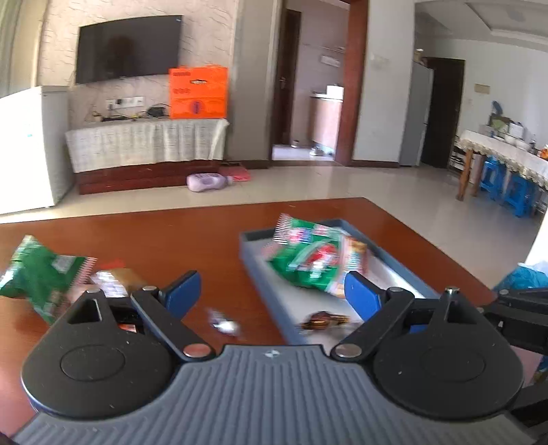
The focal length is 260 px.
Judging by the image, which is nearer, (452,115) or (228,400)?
(228,400)

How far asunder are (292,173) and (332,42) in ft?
8.802

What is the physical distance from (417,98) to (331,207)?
3407mm

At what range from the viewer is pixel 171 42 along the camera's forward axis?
5.584 feet

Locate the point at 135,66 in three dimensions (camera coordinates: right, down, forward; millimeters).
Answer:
(-1173, -1255, 1691)

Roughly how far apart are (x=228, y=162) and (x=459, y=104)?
418.3 centimetres

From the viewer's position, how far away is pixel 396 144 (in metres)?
3.102

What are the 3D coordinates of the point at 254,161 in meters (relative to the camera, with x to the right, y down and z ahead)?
(-0.181, -0.509, 2.486)

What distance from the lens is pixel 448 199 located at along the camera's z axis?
2320 mm

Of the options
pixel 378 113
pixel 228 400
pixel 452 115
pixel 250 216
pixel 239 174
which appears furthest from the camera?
pixel 452 115

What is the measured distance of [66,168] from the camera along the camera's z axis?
5.333 ft

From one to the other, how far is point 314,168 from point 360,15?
6.549 ft

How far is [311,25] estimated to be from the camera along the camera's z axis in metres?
3.187

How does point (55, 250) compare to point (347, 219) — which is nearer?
point (55, 250)

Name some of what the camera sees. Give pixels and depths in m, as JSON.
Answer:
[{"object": "green packet", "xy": [308, 265], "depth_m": 0.295}, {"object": "tray", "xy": [252, 255], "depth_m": 0.324}, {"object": "brown wrapper", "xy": [116, 279], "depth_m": 0.245}, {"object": "dark brown wrapped sweet", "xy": [323, 319], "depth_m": 0.247}, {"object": "wooden table", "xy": [178, 239], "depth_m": 0.415}, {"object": "small silver-wrapped candy", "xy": [224, 323], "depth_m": 0.247}]

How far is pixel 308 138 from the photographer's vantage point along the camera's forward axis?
399.0 cm

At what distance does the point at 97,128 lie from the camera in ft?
4.916

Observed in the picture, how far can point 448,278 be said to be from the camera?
35.7cm
